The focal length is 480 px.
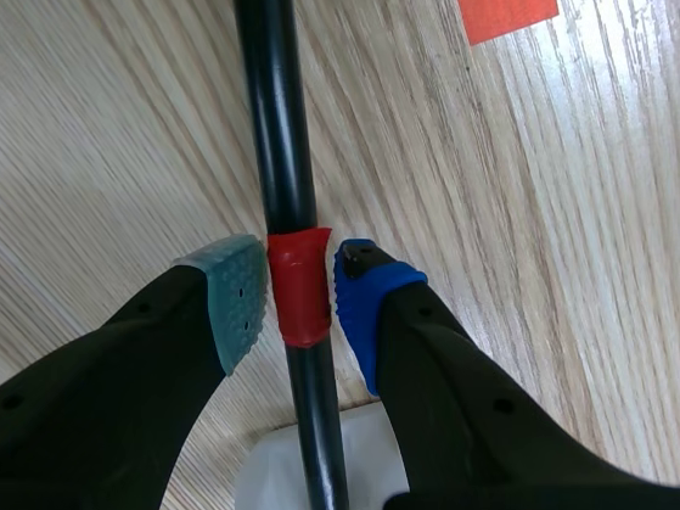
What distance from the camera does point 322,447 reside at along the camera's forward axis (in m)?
0.129

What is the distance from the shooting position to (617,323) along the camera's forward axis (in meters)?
0.148

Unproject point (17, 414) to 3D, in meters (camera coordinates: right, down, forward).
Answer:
(-0.040, 0.020, 0.059)

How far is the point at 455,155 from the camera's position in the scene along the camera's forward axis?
0.408 ft

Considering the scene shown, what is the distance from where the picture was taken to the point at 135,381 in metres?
0.075

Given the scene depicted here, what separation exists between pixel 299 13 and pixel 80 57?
0.056 meters

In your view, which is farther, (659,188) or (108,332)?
(659,188)

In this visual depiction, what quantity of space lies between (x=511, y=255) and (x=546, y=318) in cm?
2.7

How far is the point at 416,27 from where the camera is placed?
0.360ft

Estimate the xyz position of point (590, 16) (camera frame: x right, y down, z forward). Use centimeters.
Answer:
(5.8, -5.5, 10.7)

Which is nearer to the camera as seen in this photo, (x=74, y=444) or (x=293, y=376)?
(x=74, y=444)

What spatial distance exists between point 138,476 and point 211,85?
0.088 metres

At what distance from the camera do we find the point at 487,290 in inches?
5.69

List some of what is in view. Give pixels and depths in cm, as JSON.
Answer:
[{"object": "white stand", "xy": [273, 483], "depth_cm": 16.2}, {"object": "black charging rod", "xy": [267, 97], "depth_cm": 9.2}]

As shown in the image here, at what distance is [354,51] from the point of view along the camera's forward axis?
0.371ft

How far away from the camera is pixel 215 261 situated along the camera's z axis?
9.6 centimetres

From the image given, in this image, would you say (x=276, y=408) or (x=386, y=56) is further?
(x=276, y=408)

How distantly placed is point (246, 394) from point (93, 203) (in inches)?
3.21
